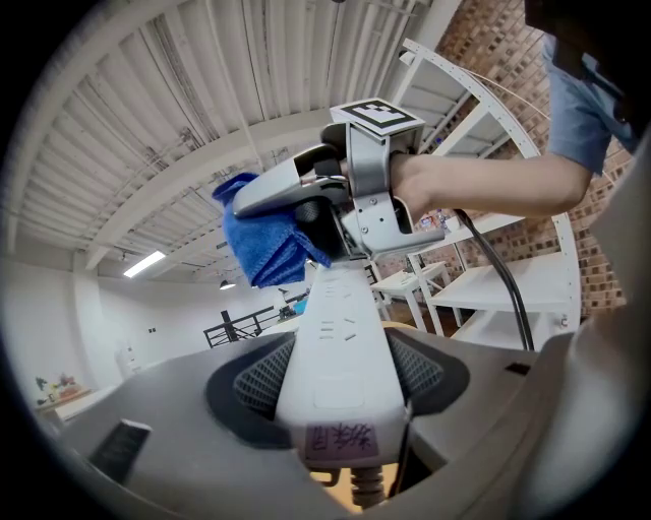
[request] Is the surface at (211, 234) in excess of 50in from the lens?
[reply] yes
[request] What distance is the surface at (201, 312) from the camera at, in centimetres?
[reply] 374.5cm
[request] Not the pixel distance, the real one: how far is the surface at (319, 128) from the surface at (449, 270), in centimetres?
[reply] 222.9cm
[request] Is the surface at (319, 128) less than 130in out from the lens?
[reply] yes
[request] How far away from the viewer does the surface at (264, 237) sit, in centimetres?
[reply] 11.3cm
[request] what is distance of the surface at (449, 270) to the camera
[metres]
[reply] 1.601m
